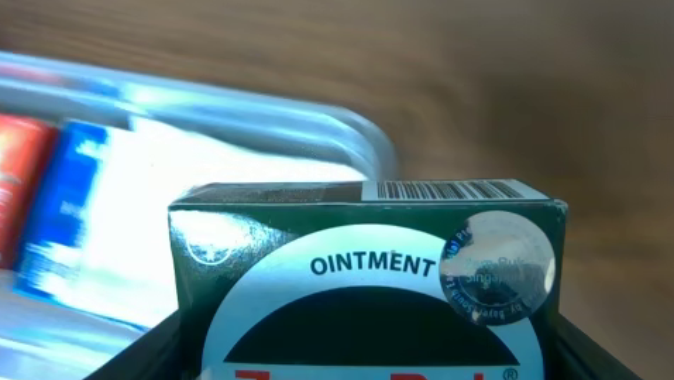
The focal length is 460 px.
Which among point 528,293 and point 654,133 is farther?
point 654,133

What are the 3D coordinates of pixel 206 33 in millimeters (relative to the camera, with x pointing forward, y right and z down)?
(311, -87, -106)

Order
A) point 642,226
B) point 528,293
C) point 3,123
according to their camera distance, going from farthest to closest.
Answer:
point 3,123 > point 642,226 > point 528,293

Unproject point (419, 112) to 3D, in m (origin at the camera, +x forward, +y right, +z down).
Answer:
(0.282, 0.052, -0.049)

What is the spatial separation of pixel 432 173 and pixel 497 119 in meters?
0.053

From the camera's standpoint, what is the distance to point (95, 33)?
1.058ft

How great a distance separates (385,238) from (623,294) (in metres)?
0.243

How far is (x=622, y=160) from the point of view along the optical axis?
0.261 metres

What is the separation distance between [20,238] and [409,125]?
0.233m

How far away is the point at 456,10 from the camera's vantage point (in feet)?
0.952

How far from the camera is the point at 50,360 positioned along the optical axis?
28.8cm

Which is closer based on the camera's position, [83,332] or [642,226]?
[642,226]

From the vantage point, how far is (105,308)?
0.259 metres

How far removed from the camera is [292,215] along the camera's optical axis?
71 mm

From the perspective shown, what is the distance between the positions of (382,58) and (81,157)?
188 mm

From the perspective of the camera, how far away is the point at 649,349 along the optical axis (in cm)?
24.3

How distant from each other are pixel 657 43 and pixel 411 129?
165 millimetres

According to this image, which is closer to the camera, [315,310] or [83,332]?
[315,310]

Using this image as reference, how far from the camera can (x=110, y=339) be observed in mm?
285

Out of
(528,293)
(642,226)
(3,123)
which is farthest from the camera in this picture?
(3,123)

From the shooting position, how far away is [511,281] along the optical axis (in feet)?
0.229

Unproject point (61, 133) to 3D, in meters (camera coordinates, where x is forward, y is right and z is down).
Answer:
(0.276, -0.160, -0.033)

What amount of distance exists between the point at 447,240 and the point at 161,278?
0.709 feet
